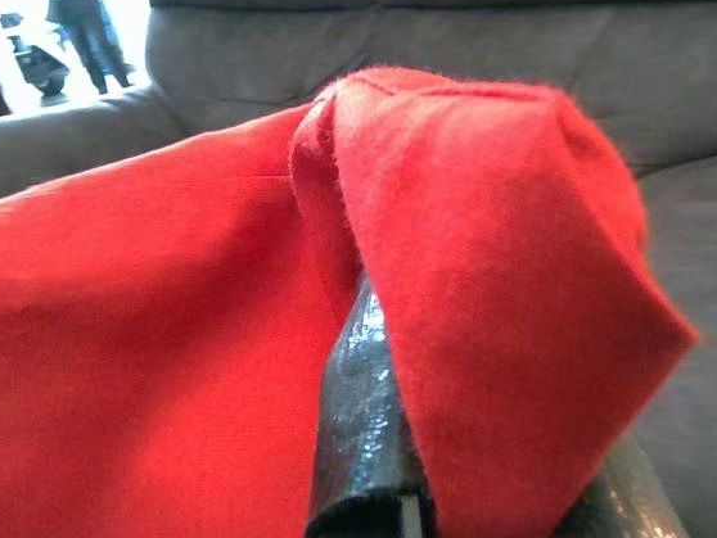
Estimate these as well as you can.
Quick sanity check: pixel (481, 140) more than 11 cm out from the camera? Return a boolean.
False
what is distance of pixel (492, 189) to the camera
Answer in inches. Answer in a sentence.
The estimated depth of pixel (492, 189) from the camera is 2.6 in.
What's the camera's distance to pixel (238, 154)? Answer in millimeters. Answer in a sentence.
In this image, the depth of pixel (238, 154) is roughly 100 mm.
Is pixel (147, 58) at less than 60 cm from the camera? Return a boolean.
False
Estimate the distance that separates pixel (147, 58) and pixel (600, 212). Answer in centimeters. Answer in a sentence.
distance from pixel (147, 58) to pixel (600, 212) is roughly 144.7 cm
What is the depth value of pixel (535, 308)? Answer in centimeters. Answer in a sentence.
The distance from the camera to pixel (535, 308) is 6.5 cm.
